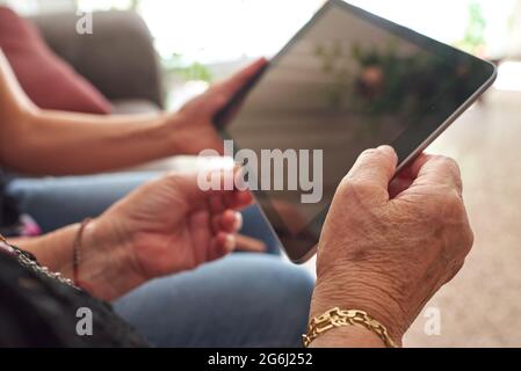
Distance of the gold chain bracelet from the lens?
0.596m
